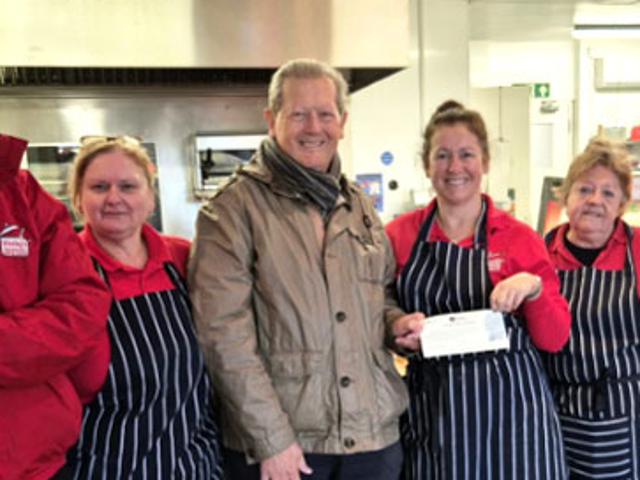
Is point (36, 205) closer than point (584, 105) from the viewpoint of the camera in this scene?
Yes

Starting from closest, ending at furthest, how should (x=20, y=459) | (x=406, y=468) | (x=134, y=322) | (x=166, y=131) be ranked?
(x=20, y=459) → (x=134, y=322) → (x=406, y=468) → (x=166, y=131)

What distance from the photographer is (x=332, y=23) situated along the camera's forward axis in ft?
8.34

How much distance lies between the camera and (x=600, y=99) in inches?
315

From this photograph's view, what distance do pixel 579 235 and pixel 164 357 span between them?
1284 mm

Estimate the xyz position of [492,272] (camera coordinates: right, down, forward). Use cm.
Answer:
(44, 9, 162)

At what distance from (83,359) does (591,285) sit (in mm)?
1406

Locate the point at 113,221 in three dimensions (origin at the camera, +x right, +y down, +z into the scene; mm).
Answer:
(-469, -42, 1312)

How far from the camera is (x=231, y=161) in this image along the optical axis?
3058 mm

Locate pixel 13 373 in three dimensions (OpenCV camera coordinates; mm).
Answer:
(-517, 225, 955)

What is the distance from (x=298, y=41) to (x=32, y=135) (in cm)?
138

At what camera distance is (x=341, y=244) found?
4.80ft

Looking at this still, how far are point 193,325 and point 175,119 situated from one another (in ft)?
6.20

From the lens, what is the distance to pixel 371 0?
2568mm

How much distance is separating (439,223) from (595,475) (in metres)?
0.82

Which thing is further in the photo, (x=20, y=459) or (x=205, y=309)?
(x=205, y=309)

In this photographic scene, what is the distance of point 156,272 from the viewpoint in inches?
54.0

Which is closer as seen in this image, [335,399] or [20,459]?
[20,459]

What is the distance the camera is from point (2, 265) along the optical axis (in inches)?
39.7

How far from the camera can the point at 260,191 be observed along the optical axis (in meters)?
1.46

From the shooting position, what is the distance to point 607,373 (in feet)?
5.76

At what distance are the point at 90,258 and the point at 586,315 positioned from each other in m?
1.36

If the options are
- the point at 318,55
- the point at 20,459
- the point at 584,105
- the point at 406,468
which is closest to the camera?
the point at 20,459
